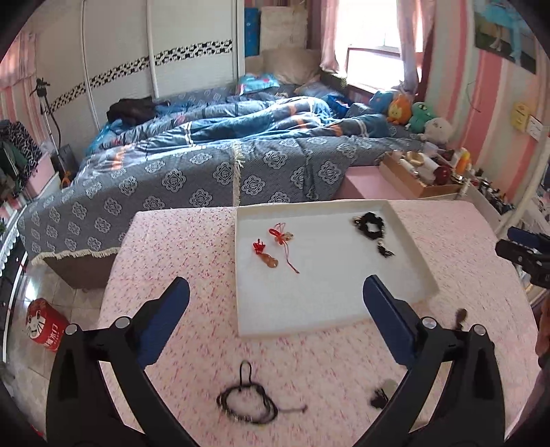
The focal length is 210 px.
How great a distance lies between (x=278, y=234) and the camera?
38.2 centimetres

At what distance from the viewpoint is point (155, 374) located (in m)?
0.202

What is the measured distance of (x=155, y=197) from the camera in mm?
647

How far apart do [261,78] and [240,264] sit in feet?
7.173

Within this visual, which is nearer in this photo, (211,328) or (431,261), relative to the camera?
(211,328)

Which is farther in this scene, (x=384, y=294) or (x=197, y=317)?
(x=197, y=317)

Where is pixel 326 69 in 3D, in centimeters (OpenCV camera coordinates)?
(51.5, -150.5, 171.6)

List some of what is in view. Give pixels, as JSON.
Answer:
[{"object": "black cord bracelet", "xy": [246, 402]}]

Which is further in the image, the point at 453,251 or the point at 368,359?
the point at 453,251

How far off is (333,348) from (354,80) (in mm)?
2297

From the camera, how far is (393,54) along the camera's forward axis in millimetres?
1152

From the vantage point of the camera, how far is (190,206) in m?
0.709

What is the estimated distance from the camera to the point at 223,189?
703 millimetres

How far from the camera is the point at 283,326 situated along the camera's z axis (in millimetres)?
274

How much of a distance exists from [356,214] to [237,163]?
41.1 cm

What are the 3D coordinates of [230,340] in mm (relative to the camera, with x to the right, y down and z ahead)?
(-61, 168, 255)

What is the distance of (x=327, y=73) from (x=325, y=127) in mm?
1349

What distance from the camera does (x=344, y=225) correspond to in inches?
16.29
